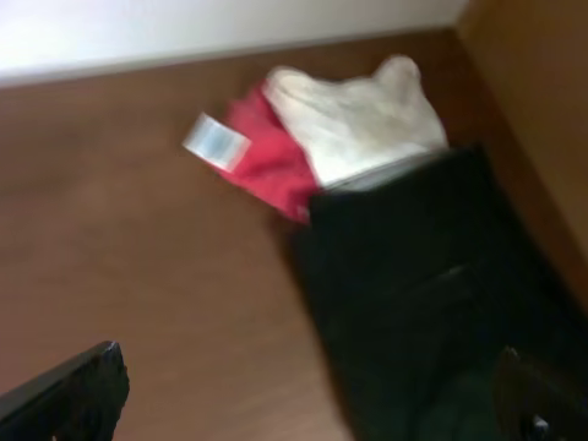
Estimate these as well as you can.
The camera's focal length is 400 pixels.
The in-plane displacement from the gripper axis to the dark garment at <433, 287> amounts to 10.9 cm to the right and 13.0 cm down.
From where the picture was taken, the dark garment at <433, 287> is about 35.3 cm away.
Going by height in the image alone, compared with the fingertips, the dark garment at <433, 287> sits higher.
